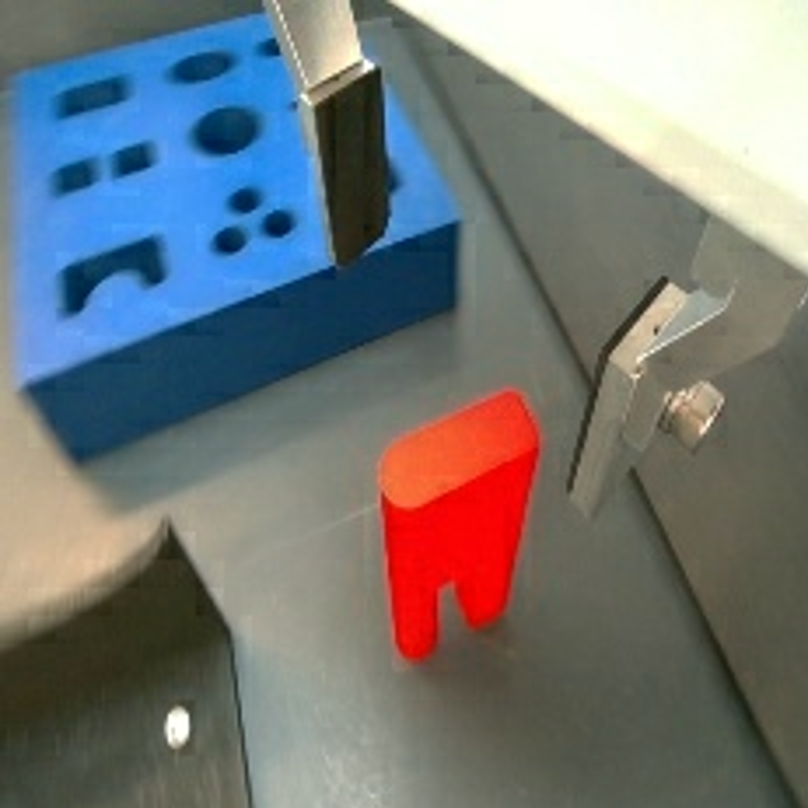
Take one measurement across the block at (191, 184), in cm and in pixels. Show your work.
Actual size ~ 22.9 cm
Edge pixels: (135, 47), (271, 380)
Apparent size = sqrt((271 - 135)**2 + (380 - 47)**2) = 360 px
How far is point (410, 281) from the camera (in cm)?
31.6
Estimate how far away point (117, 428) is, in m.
0.29
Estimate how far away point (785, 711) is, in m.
0.22
